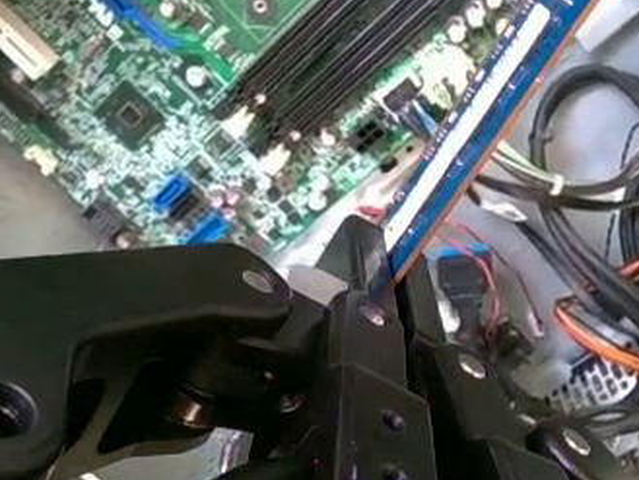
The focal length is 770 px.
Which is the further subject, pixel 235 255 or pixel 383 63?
pixel 383 63

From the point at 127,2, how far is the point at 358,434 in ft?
0.848

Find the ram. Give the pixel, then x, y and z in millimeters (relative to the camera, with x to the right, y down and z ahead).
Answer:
[488, 107], at (32, -25, 149)

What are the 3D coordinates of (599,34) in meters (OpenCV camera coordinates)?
(0.112, -0.082, 0.312)

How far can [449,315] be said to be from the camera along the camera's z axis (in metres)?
0.297

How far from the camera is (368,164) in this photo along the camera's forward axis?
0.333 m

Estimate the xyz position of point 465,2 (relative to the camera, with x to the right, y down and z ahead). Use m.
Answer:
(0.056, -0.091, 0.301)

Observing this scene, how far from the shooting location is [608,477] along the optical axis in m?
0.104

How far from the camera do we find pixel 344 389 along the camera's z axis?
9.6 cm

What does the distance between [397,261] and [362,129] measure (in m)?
0.173

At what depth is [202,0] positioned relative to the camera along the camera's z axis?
0.310 meters

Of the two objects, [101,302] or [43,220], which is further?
[43,220]

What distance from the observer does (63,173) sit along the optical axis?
0.341 metres

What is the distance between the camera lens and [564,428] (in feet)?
0.370

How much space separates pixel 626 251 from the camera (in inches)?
12.49

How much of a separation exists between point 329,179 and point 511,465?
0.249 metres

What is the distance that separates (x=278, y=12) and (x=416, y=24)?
0.054 m

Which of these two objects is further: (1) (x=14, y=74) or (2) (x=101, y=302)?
(1) (x=14, y=74)
